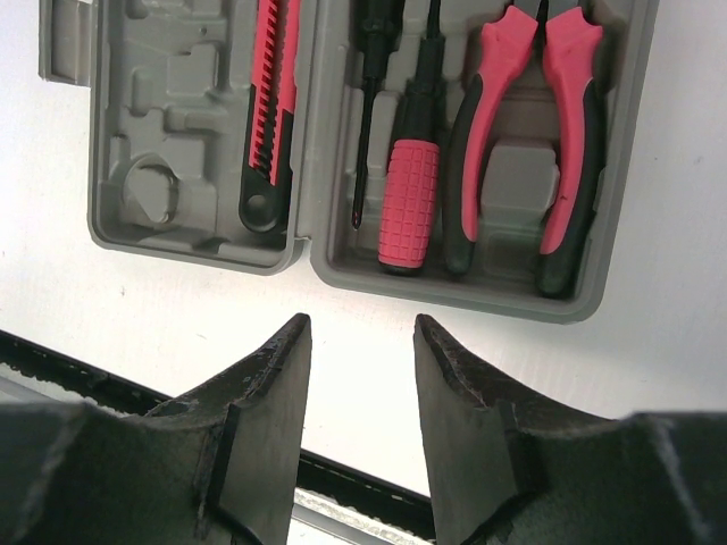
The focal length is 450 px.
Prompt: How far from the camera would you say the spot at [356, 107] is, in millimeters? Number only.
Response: 193

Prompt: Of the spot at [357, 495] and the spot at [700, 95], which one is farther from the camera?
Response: spot at [357, 495]

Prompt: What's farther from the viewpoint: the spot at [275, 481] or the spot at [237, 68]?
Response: spot at [237, 68]

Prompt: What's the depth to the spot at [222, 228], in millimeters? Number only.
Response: 234

